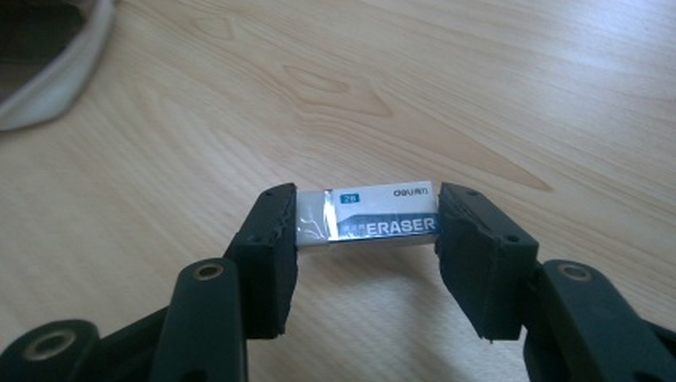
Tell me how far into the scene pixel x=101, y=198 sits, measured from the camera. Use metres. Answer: It's roughly 0.144 metres from the lens.
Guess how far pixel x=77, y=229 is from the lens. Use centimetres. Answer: It's 13.8 centimetres away.
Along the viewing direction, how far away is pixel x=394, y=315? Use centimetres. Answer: Maybe 11.7 centimetres.
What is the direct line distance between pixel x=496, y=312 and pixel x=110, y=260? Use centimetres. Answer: The distance is about 13.3 centimetres.
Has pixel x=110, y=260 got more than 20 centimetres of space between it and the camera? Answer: no
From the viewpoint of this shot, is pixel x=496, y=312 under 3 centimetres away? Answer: no
